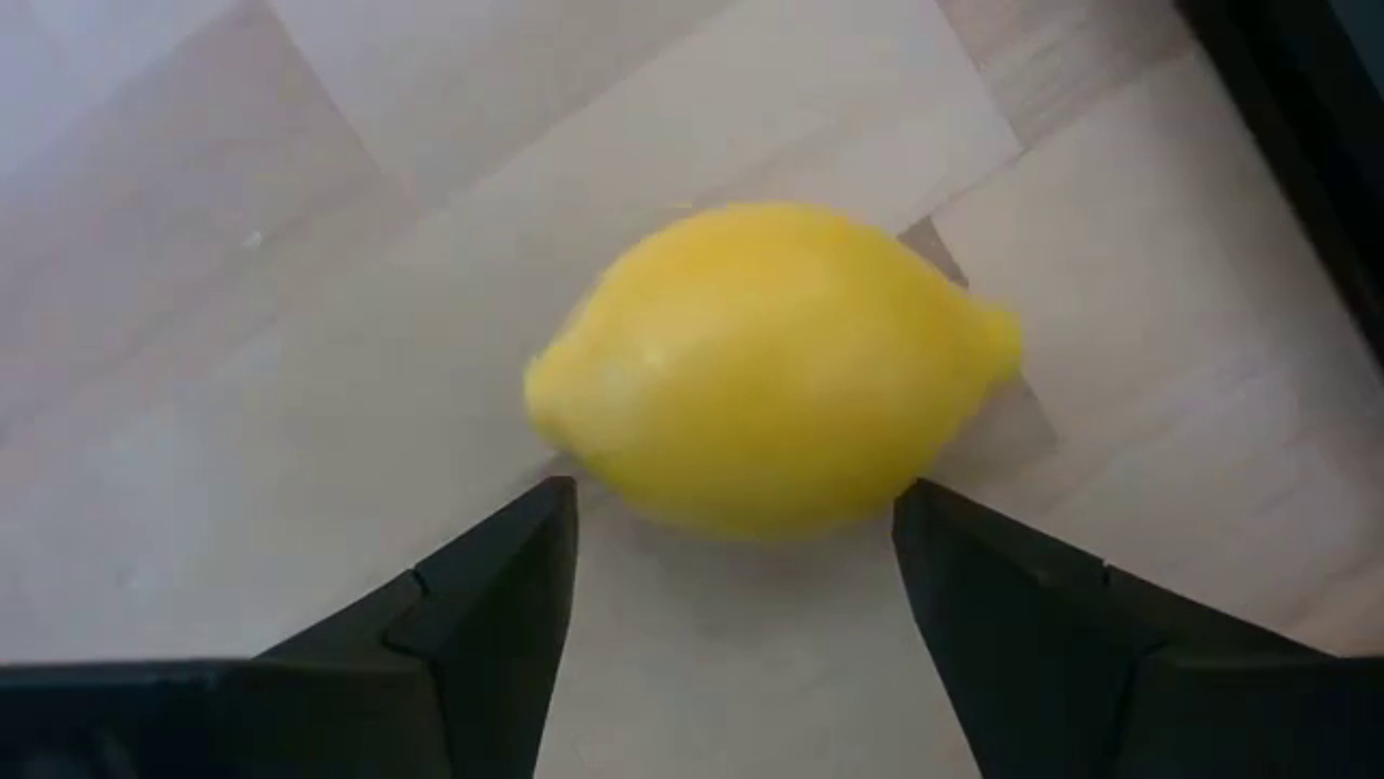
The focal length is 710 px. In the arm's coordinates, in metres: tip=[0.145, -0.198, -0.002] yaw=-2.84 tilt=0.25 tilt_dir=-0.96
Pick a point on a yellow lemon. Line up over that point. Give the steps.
Yellow lemon: at (770, 364)
Where the gripper would land: (757, 510)
Error right in the picture: about 0.001 m
Error up in the picture: about 0.024 m
Picture right, in the arm's axes = (cos(yaw), sin(yaw)) = (cos(-2.84), sin(-2.84)) = (-0.955, -0.297)
Picture up, in the arm's axes = (-sin(yaw), cos(yaw)) = (0.297, -0.955)
Move = error right * picture right + error up * picture up = 0.001 * (-0.955, -0.297) + 0.024 * (0.297, -0.955) = (0.006, -0.023) m
Goal = tip + move = (0.145, -0.198) + (0.006, -0.023) = (0.151, -0.221) m
Distance to move = sqrt(0.006^2 + (-0.023)^2) = 0.024 m
Already lined up (within 0.02 m)? 0.024 >= 0.02, so no
